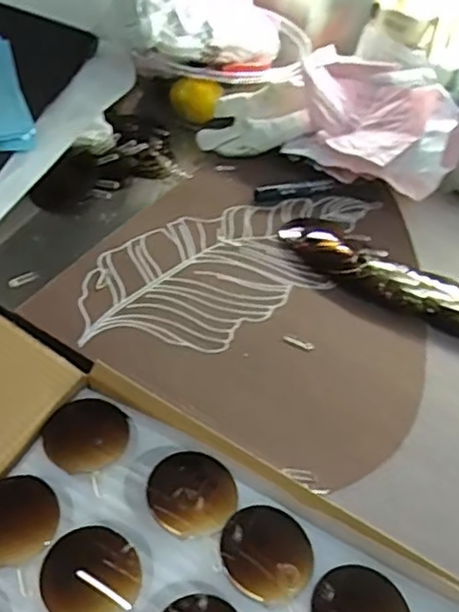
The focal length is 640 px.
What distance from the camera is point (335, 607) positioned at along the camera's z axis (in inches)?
20.12

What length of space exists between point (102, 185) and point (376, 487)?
392mm

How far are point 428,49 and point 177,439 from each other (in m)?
0.58

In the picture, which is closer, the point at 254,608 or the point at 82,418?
the point at 254,608

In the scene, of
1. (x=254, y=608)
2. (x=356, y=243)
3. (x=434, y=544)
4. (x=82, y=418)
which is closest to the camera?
(x=254, y=608)

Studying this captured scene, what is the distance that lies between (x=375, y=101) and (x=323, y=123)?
7.3 cm

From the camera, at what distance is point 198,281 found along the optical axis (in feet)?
1.96

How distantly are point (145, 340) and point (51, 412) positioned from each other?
4.09 inches

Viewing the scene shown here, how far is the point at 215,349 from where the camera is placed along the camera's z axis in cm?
54.6

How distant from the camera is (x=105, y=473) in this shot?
457 mm

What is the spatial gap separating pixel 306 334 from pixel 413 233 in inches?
8.71

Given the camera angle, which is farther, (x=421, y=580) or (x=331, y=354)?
(x=331, y=354)

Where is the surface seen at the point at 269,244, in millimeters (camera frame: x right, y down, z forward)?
(39, -61, 654)

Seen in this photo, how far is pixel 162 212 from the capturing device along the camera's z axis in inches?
25.96

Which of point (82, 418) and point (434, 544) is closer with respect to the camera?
point (434, 544)

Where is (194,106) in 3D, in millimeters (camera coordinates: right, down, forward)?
(-45, -250, 811)

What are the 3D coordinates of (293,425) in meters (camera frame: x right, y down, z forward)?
(0.049, 0.094, 0.505)

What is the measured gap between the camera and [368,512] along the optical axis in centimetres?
46.3

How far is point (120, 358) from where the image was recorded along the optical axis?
523 millimetres

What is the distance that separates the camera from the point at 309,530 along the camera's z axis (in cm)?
45.4

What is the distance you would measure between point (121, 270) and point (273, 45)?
0.45 meters

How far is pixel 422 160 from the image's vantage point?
683mm

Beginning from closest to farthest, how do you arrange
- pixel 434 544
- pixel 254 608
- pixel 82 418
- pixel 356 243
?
1. pixel 254 608
2. pixel 434 544
3. pixel 82 418
4. pixel 356 243
